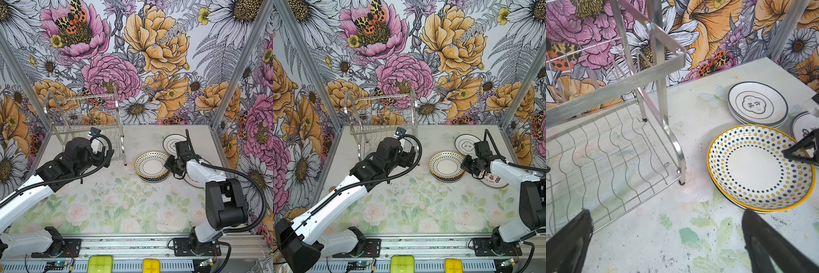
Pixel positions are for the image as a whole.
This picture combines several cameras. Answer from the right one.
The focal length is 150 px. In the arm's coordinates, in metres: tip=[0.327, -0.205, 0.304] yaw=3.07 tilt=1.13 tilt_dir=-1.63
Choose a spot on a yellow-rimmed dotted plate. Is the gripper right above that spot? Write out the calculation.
Yellow-rimmed dotted plate: at (760, 165)
Spot straight below the gripper: (671, 248)
Gap right in the image ≈ 0.233 m
Gap up in the image ≈ 0.159 m
Image right, in the arm's axes = (cos(yaw), sin(yaw)) = (cos(3.07), sin(3.07)) = (-0.997, 0.072)
Image up, in the arm's axes = (-sin(yaw), cos(yaw)) = (-0.072, -0.997)
Move = gap right × image right + gap up × image up = 0.233 × (-0.997, 0.072) + 0.159 × (-0.072, -0.997) = (-0.244, -0.142) m
Target = tip + move = (0.327, -0.205) + (-0.244, -0.142) = (0.083, -0.347) m
Distance to move = √((-0.244)² + (-0.142)²) = 0.282 m
Lined up (within 0.02 m)? 0.282 ≥ 0.02, so no
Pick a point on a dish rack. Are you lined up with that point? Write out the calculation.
Dish rack: at (573, 106)
Spot straight below the gripper: (671, 248)
Gap right in the image ≈ -0.059 m
Gap up in the image ≈ 0.058 m
Image right, in the arm's axes = (cos(yaw), sin(yaw)) = (cos(3.07), sin(3.07)) = (-0.997, 0.072)
Image up, in the arm's axes = (-sin(yaw), cos(yaw)) = (-0.072, -0.997)
Move = gap right × image right + gap up × image up = -0.059 × (-0.997, 0.072) + 0.058 × (-0.072, -0.997) = (0.055, -0.062) m
Target = tip + move = (0.327, -0.205) + (0.055, -0.062) = (0.382, -0.267) m
Distance to move = √(0.055² + (-0.062)²) = 0.083 m
Lined up (within 0.02 m)? 0.083 ≥ 0.02, so no
